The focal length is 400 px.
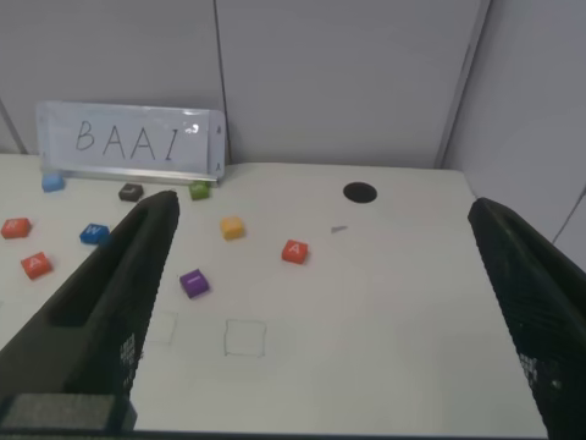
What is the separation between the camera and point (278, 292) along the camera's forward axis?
0.535 meters

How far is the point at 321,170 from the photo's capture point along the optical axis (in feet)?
2.450

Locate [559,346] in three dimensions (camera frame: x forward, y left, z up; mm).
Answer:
(84, -57, -27)

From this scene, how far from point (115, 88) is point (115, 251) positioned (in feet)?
2.260

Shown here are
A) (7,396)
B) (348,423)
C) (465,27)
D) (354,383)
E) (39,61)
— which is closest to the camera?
(7,396)

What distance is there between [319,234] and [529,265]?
1.724ft

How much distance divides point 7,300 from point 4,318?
0.030m

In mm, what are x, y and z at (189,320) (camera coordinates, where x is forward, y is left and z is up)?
(500, 131, -128)

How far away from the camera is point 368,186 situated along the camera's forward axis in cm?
70.9

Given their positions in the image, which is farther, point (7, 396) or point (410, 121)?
point (410, 121)

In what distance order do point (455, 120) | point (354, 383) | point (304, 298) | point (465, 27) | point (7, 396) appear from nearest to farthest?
1. point (7, 396)
2. point (354, 383)
3. point (304, 298)
4. point (465, 27)
5. point (455, 120)

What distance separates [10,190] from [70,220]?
0.525ft

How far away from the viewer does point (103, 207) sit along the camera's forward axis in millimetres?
660

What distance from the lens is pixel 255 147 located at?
758mm

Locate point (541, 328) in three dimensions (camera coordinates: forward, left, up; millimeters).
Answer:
(90, -57, -25)

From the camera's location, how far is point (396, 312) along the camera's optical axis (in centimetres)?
51.4

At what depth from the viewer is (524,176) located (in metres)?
0.559

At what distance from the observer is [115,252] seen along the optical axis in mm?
95

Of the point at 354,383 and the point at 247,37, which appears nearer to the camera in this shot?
the point at 354,383

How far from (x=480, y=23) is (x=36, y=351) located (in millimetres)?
728

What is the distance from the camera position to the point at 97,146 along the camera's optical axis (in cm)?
70.8

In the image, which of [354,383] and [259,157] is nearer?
[354,383]

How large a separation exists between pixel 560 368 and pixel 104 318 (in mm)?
96
